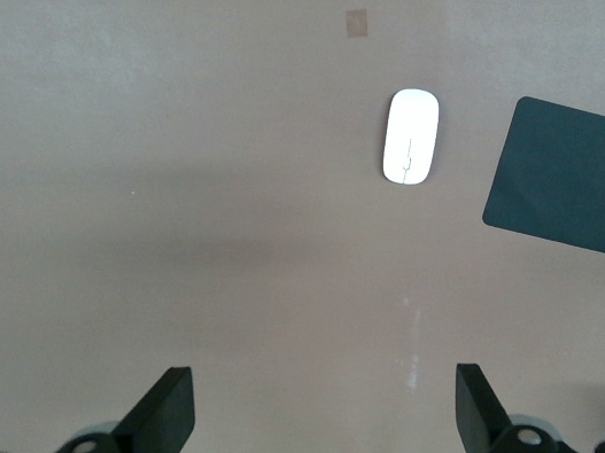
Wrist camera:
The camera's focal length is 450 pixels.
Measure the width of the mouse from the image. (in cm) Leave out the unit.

6.0

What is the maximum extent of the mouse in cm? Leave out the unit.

11.1

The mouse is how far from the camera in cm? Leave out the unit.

52.4

